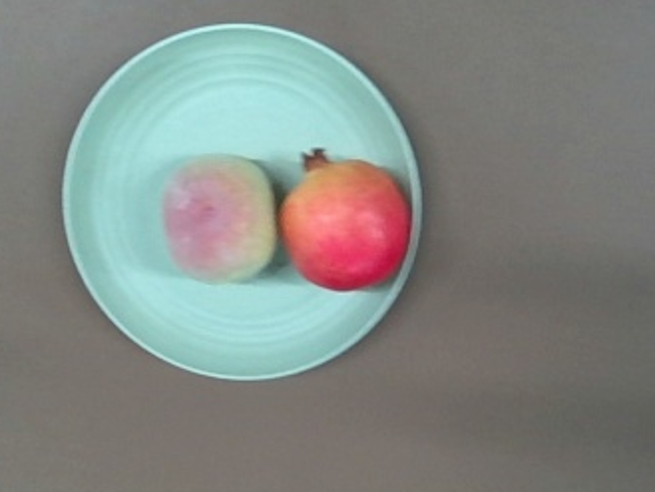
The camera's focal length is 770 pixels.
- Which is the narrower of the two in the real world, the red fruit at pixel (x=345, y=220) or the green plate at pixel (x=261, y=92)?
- The red fruit.
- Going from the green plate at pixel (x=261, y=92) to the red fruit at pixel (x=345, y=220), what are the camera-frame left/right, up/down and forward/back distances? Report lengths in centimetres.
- 4.7 cm to the right; 8.7 cm down; 5.2 cm back.
